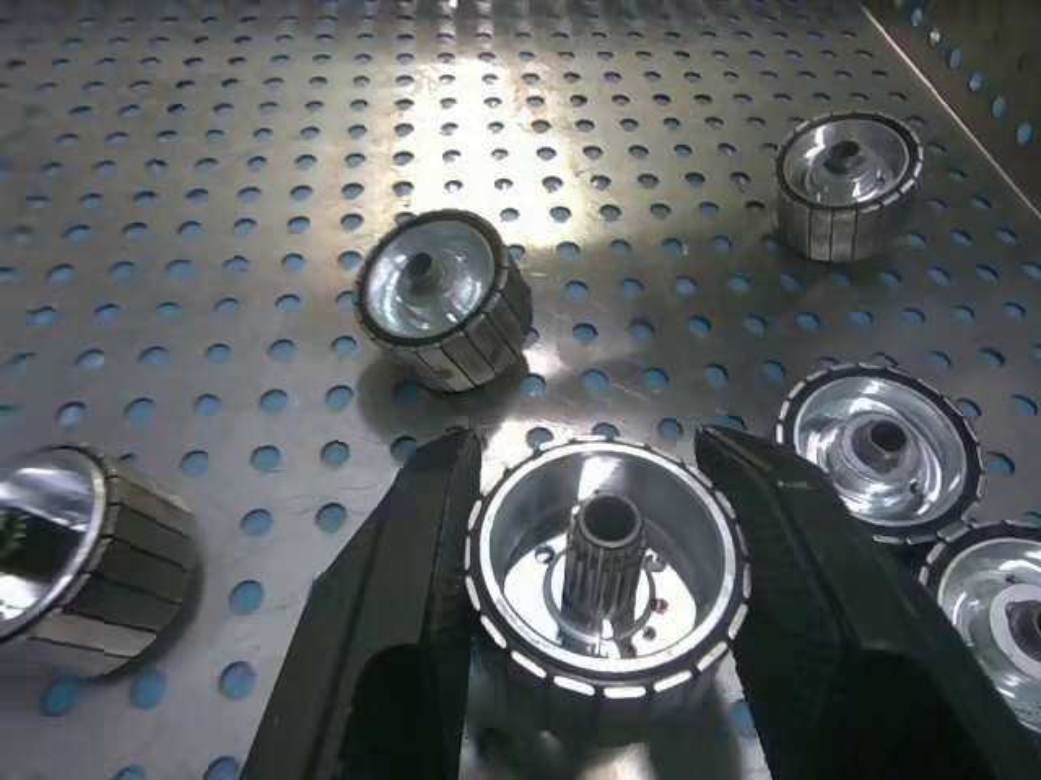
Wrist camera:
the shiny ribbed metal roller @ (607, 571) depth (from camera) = 3.1 inches
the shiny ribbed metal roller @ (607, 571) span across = 1.4 inches
